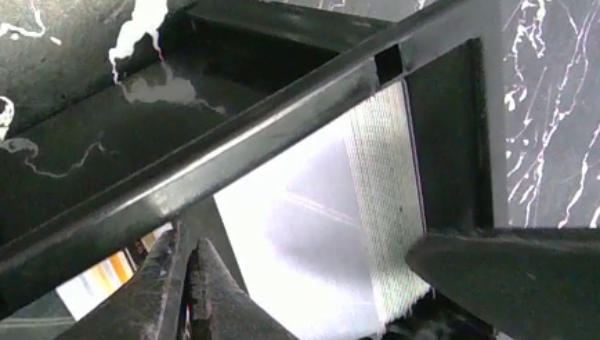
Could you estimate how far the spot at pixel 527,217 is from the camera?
approx. 343 mm
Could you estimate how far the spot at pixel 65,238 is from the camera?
approx. 97 mm
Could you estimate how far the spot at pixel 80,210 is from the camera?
approx. 101 mm
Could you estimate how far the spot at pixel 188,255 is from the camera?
approx. 133 mm
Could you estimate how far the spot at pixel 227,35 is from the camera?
approx. 166 mm
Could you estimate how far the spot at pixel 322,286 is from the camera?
approx. 175 mm
